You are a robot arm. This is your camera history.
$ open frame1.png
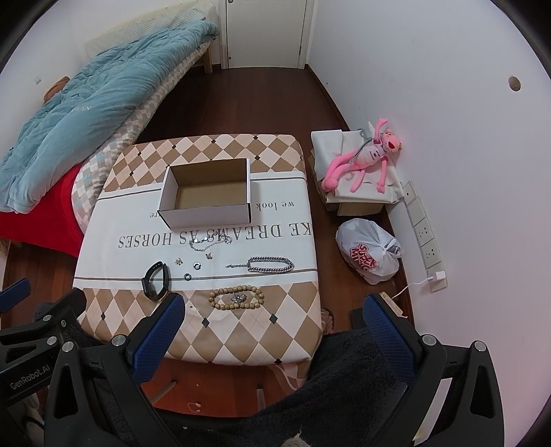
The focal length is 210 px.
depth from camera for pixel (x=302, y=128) about 51.4 in
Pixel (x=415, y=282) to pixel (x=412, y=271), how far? about 2.0 in
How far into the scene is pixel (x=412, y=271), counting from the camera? about 28.7 in
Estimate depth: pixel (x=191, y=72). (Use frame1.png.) about 68.7 in
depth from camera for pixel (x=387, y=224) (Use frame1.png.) about 35.6 in
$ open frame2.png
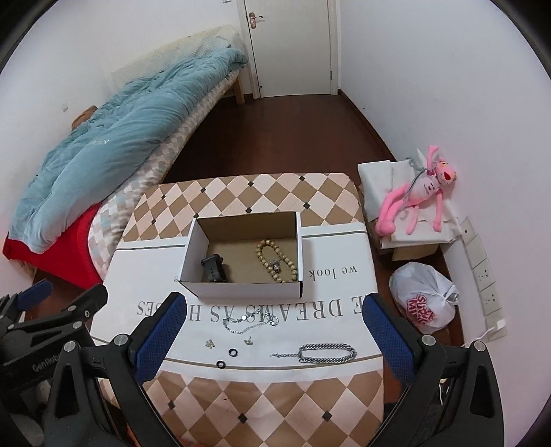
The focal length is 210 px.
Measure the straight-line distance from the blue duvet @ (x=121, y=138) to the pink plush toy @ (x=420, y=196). about 42.5 in
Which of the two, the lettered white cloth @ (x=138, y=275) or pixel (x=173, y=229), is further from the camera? pixel (x=173, y=229)
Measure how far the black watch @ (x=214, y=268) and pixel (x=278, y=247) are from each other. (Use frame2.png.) about 4.8 in
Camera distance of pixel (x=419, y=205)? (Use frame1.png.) about 26.6 in
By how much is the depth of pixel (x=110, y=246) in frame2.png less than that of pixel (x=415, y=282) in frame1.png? 10.2 in
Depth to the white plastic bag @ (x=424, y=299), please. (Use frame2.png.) about 20.9 in
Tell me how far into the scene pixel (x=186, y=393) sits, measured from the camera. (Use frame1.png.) about 23.2 in
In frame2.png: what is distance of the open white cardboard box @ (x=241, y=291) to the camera about 11.8 in
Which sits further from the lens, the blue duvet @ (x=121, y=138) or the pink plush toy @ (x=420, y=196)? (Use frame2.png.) the pink plush toy
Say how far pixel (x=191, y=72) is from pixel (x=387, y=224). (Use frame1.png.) about 96.7 in
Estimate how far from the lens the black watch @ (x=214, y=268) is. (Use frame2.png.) about 11.9 in
